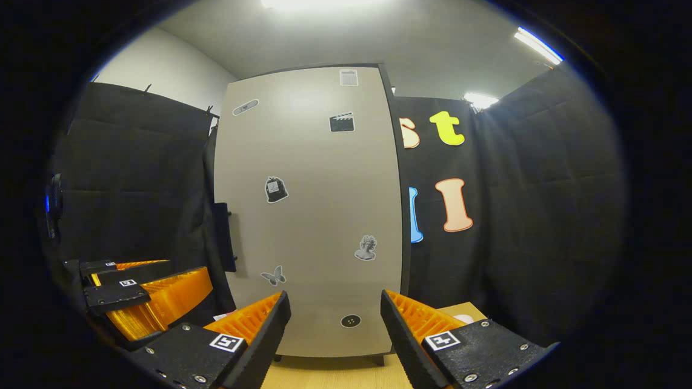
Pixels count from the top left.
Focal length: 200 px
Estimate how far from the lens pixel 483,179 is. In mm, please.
862 millimetres.
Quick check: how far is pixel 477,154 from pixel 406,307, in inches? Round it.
44 inches.
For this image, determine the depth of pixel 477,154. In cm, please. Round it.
90 centimetres.
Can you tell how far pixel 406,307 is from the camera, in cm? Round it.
11 centimetres.
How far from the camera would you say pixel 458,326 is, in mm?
69 millimetres.
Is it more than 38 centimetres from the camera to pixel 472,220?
Yes.
